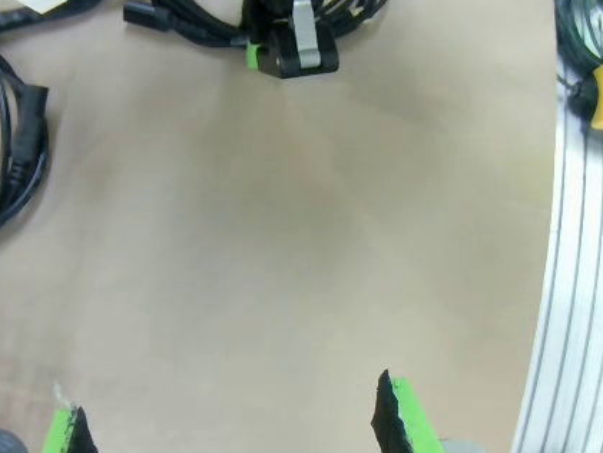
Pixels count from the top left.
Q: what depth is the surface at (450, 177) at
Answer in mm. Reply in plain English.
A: 330 millimetres, roughly.
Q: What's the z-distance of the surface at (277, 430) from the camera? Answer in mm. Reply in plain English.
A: 292 millimetres or so.
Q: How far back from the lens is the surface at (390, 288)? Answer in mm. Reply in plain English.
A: 314 millimetres from the camera.
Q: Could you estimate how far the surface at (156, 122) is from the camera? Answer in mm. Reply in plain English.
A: Its depth is about 306 millimetres.
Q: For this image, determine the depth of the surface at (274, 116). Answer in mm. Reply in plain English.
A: 317 millimetres.
